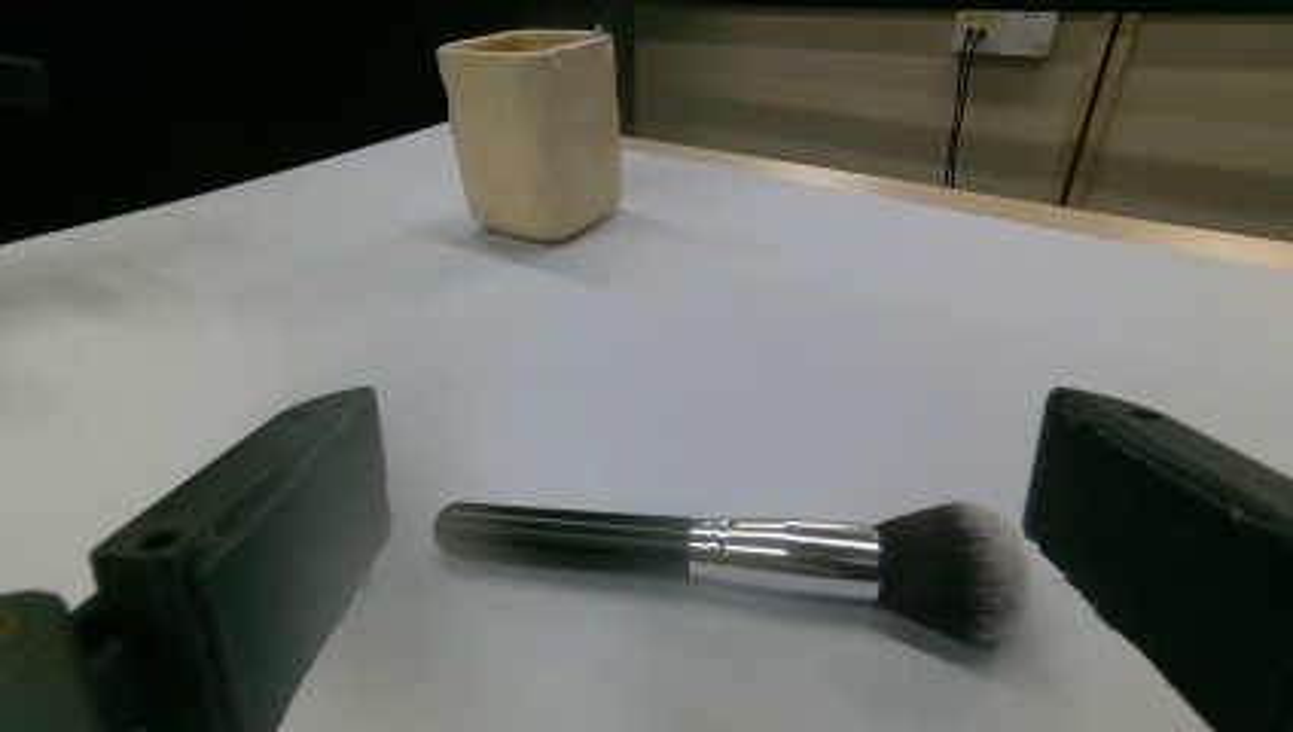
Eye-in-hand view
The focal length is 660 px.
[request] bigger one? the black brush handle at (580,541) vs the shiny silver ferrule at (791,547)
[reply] the black brush handle
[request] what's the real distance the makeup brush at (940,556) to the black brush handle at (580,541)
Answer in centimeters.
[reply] ~9.6 cm
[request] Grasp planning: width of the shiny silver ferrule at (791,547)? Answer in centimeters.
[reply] ~1.3 cm
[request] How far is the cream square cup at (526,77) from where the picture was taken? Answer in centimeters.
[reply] ~34.4 cm
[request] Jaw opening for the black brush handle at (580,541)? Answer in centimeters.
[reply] ~1.6 cm
